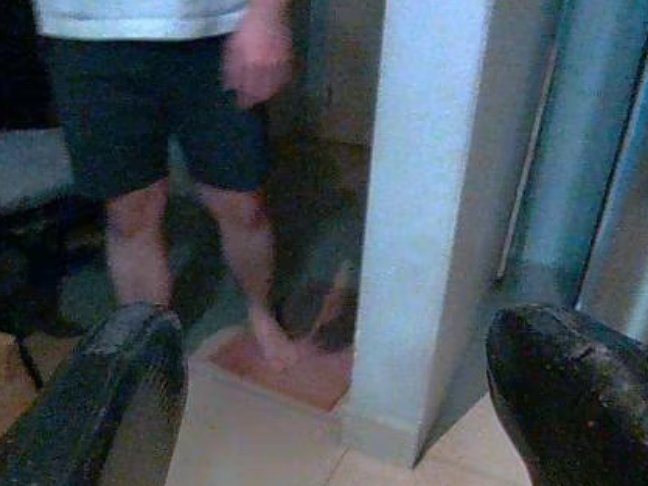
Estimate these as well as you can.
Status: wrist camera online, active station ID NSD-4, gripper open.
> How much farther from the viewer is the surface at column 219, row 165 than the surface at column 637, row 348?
0.987 m
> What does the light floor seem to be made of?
Pale tiles
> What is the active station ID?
The active station ID is NSD-4.
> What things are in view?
A person in dark shorts, a pale pillar, a tiled floor and two black gripper fingers are in view.
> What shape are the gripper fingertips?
Rounded
